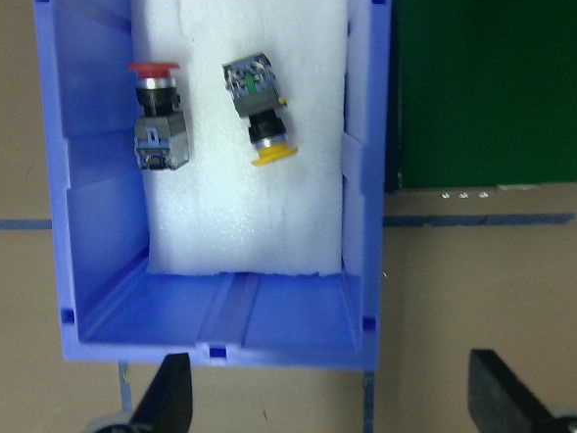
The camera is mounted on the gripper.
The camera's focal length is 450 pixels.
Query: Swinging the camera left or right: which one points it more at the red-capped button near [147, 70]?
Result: left
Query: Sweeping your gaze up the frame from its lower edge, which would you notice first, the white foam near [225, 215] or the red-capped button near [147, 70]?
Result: the white foam
